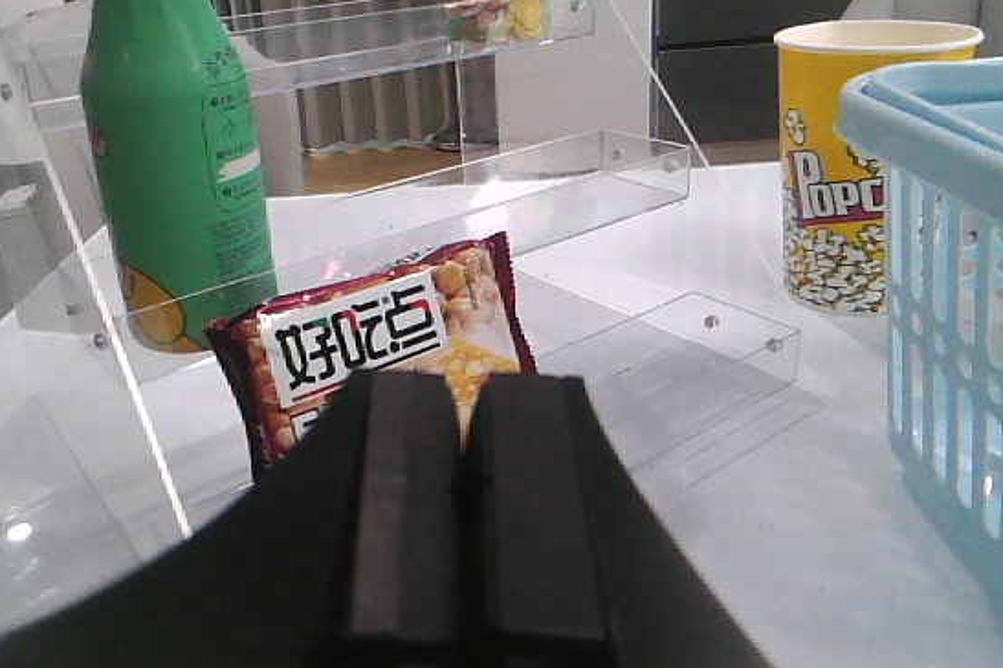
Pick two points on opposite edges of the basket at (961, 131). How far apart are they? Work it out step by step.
True size ~ 20.8 cm
Edge pixels: (945, 63), (945, 534)
Size in pixels = 534 - 63 = 471 px
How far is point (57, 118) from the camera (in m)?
0.41
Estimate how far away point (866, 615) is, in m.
0.35
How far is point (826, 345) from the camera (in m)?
0.56
